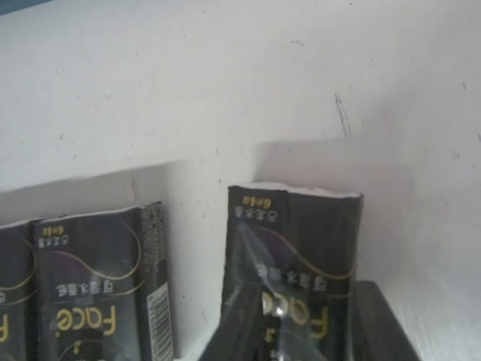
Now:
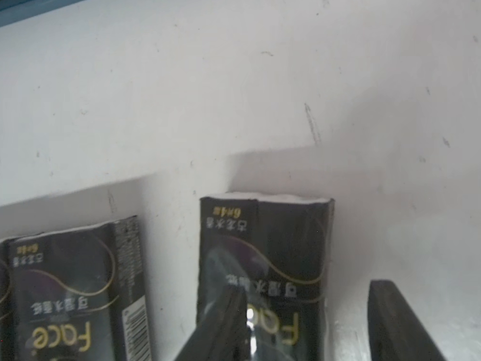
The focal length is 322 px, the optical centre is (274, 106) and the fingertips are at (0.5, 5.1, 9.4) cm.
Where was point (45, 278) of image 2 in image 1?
[71, 260]
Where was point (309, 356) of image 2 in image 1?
[336, 352]
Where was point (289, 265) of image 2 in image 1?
[319, 258]
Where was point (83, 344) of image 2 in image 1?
[108, 328]
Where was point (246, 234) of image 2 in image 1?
[276, 225]
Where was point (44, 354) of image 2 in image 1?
[68, 336]
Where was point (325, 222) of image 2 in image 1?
[357, 217]
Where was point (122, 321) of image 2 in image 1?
[146, 307]
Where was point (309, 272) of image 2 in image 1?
[339, 267]
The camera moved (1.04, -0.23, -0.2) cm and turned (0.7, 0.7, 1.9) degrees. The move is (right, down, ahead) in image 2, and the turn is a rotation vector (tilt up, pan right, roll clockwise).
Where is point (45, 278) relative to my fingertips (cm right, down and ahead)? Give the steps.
In image 1: (71, 260)
Lens distortion: small
Corrected for the turn = (71, 260) rotated by (-0.7, -0.7, -1.9) degrees = (70, 273)
Shift in x = 70 - 45 = 25 px
Pixels from centre = 70 - 274 = -204 px
Depth = (focal length · move right - pixels from centre · move ahead) / shift = (322 · 1.04 - (-204) · (-0.2)) / 25 = (334.88 - 40.8) / 25 = 294.08 / 25 = 11.8 cm
Right of the camera ≈ -8.5 cm
Down from the camera ≈ 5.9 cm
From the fingertips = (right, down, depth) - fingertips = (-8.5, 5.9, 11.8) - (0.5, 5.1, 9.4) = (-9.0, 0.8, 2.4) cm
Is that point where the fingertips would close? no
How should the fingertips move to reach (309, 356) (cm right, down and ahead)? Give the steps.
In image 1: (336, 352)
Lens distortion: small
Corrected for the turn = (336, 352) rotated by (-0.7, -0.7, -1.9) degrees = (341, 356)
Shift in x = 341 - 309 = 32 px
Pixels from centre = 341 - 274 = 67 px
Depth = (focal length · move right - pixels from centre · move ahead) / shift = (322 · 1.04 - 67 · (-0.2)) / 32 = (334.88 - (-13.4)) / 32 = 348.28 / 32 = 10.9 cm
Right of the camera ≈ 1.2 cm
Down from the camera ≈ 7.9 cm
From the fingertips = (right, down, depth) - fingertips = (1.2, 7.9, 10.9) - (0.5, 5.1, 9.4) = (0.7, 2.8, 1.5) cm
Is that point where the fingertips would close? no
